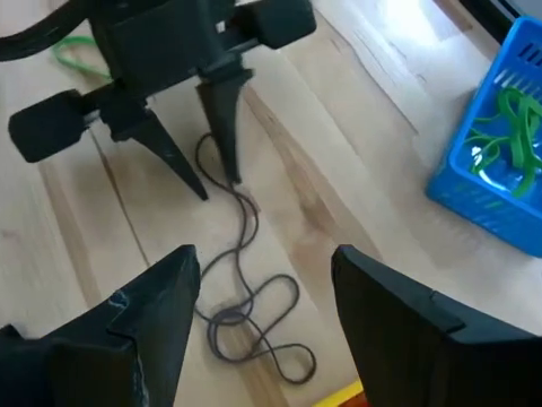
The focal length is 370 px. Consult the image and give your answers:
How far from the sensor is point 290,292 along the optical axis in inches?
9.60

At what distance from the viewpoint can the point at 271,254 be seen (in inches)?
9.90

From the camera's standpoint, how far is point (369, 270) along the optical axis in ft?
0.292

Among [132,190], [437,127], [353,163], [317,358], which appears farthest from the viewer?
[437,127]

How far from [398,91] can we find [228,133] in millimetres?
159

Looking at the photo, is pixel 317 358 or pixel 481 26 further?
pixel 481 26

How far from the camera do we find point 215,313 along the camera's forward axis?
233 mm

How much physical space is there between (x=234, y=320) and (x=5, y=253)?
15.8 cm

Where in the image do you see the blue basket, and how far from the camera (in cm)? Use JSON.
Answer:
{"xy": [526, 147], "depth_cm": 29.0}

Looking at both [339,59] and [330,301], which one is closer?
[330,301]

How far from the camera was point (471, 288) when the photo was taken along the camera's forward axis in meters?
0.261

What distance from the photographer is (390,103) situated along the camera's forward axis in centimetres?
31.0

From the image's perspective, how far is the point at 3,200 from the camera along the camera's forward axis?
0.240m

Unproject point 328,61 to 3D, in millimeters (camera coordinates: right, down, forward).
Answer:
(48, -121, 318)

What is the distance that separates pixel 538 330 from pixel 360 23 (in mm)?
276

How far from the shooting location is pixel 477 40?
1.140 feet

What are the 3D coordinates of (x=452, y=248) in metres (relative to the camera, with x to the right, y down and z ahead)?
(0.126, 0.031, 0.270)

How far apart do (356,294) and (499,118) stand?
0.282 metres
